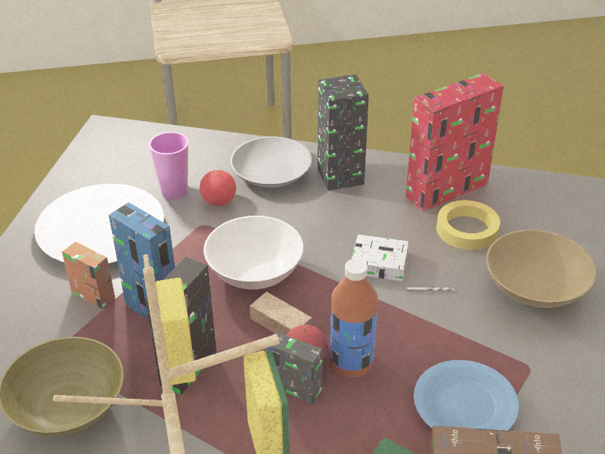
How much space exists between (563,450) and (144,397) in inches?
23.10

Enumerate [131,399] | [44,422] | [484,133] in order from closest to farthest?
[131,399] < [44,422] < [484,133]

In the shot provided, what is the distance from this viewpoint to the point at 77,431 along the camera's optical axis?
118.8 centimetres

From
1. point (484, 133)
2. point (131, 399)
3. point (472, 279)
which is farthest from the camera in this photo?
point (484, 133)

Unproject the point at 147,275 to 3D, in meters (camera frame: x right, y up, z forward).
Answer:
(-0.137, -0.043, 0.785)

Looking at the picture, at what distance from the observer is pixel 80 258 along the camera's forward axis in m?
1.368

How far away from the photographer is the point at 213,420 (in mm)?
1240

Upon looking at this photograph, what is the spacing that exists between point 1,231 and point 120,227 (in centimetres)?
168.1

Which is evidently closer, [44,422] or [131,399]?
[131,399]

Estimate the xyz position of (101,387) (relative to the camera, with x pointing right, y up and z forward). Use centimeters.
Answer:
(-28.9, -23.0, 127.4)

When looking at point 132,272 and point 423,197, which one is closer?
point 132,272

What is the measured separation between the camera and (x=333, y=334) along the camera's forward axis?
1266mm

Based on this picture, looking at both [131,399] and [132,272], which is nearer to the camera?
[131,399]

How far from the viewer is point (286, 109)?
9.683ft

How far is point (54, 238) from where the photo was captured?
60.06 inches

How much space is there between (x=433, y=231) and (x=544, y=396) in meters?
0.384

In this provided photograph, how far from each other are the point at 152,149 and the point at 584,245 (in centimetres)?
76.7

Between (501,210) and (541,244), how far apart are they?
0.136 meters

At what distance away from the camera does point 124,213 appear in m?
1.298

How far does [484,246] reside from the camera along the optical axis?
1.513 m

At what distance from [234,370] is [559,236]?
1.908ft

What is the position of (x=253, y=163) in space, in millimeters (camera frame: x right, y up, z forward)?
(-94, 123, 1701)

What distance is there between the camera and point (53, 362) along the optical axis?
129.1cm
